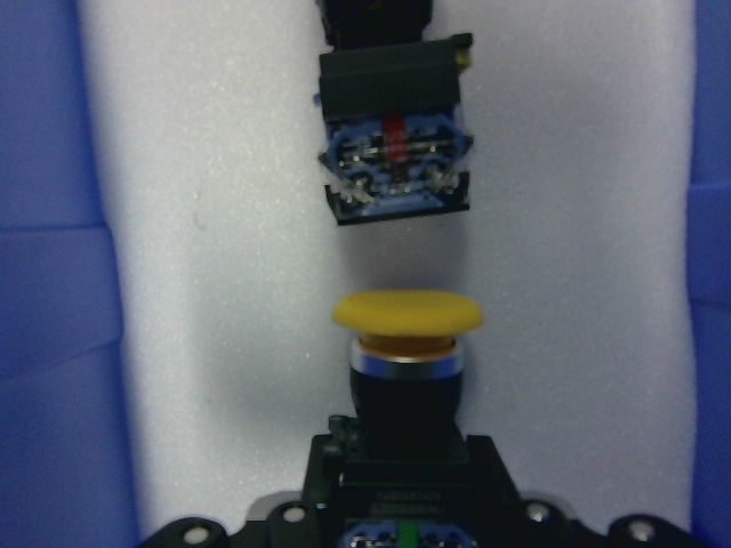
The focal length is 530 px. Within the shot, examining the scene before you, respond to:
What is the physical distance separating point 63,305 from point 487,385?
0.464 ft

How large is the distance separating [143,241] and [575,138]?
152mm

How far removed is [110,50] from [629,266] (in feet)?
0.629

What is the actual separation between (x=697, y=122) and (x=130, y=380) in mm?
212

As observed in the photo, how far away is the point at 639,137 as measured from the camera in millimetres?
179

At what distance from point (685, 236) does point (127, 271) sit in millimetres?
194

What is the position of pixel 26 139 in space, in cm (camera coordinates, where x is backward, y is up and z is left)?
(-15.3, 3.9, 10.0)

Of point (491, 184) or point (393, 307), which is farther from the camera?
point (491, 184)

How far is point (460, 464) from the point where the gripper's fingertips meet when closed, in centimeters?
3.2

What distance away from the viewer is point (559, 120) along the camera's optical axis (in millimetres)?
178

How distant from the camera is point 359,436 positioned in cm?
14.6

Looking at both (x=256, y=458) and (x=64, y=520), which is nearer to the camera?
(x=64, y=520)

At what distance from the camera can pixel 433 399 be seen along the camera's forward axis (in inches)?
5.59

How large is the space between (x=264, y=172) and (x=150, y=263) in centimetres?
5.1

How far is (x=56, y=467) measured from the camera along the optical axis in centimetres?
15.8

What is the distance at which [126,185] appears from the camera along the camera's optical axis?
18.1 centimetres

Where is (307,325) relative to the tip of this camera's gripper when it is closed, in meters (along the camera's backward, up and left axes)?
(-0.026, 0.040, 0.034)

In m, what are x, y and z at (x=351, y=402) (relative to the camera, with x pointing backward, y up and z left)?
(-0.189, -0.046, 0.007)

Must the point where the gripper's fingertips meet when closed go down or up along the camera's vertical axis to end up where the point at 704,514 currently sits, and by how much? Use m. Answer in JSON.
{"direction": "down", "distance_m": 0.026}

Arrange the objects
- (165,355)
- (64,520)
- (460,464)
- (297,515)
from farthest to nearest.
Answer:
1. (165,355)
2. (64,520)
3. (460,464)
4. (297,515)

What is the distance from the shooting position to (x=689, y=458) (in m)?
0.191

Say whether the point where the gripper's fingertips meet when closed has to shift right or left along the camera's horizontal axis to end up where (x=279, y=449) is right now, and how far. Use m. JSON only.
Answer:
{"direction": "left", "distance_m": 0.045}

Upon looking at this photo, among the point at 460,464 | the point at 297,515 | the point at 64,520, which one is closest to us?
the point at 297,515

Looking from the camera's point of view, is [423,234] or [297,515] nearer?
[297,515]

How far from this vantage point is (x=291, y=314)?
186mm

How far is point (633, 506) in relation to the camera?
0.630 feet

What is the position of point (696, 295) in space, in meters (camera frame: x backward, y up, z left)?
(-0.178, -0.007, -0.110)
